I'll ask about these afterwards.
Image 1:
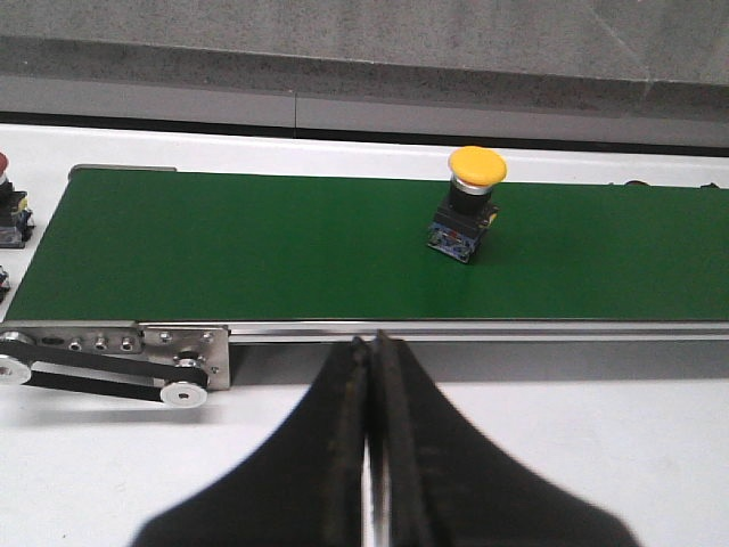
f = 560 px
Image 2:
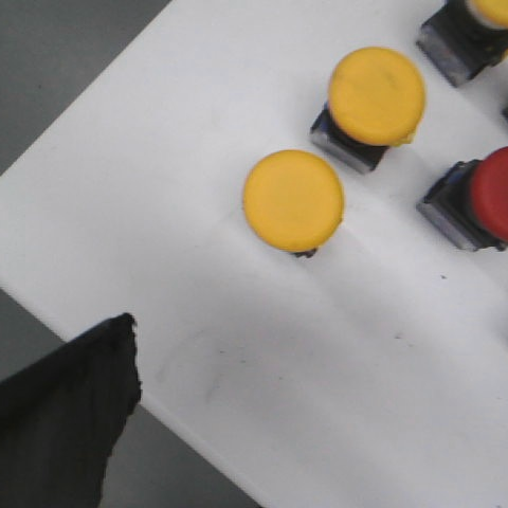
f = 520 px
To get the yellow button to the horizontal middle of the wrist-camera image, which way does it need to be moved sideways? left
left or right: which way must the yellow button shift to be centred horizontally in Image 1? left
